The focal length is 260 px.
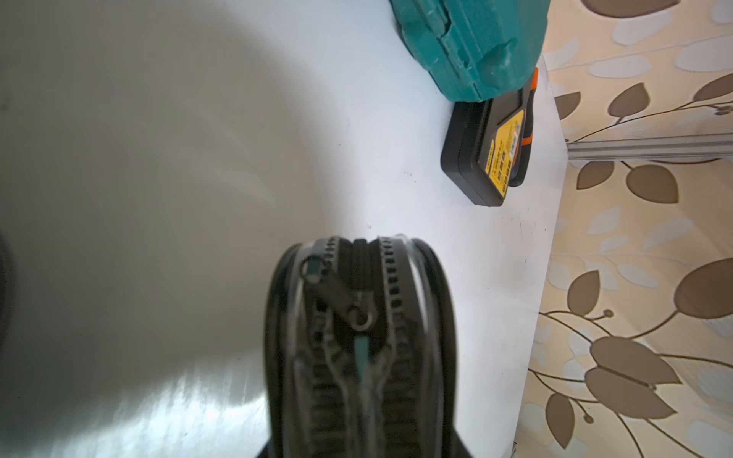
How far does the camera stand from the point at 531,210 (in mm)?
419

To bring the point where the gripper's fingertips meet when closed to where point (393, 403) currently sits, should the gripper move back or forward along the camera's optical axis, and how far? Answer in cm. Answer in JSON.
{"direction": "back", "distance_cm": 3.8}

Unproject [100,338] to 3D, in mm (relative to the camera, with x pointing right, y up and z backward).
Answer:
(-75, -29, -72)

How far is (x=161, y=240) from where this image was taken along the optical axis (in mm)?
79

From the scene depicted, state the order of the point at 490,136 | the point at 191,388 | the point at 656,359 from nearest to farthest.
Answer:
the point at 191,388 < the point at 490,136 < the point at 656,359

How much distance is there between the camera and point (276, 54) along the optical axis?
0.10 m

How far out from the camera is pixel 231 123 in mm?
88

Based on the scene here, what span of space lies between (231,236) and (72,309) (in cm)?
4.2

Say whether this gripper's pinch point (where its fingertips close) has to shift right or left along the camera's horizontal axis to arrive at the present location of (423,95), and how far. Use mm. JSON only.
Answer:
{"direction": "right", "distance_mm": 37}

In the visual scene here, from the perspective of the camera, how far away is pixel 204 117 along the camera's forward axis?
0.269ft

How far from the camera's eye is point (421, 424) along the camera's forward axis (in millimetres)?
58

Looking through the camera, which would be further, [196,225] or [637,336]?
[637,336]

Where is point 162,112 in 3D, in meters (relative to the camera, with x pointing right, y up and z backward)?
(-0.059, 0.032, -0.074)

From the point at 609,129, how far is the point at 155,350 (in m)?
0.79

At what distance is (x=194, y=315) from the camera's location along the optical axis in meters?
0.09

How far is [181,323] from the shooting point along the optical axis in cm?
8.6

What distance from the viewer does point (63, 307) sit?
66 millimetres

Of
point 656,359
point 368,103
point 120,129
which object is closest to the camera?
point 120,129

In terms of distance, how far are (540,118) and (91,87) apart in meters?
0.47

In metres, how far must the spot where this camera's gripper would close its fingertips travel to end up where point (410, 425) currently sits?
0.04

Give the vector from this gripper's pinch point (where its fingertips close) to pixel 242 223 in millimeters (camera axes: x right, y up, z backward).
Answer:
(-46, 52, 0)

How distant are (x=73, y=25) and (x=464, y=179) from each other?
0.20m

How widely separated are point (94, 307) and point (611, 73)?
621mm

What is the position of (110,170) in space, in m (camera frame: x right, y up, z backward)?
(-0.069, 0.015, -0.069)

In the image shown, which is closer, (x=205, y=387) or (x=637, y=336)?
(x=205, y=387)

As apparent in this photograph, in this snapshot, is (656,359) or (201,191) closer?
(201,191)

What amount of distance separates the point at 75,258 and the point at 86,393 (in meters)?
0.04
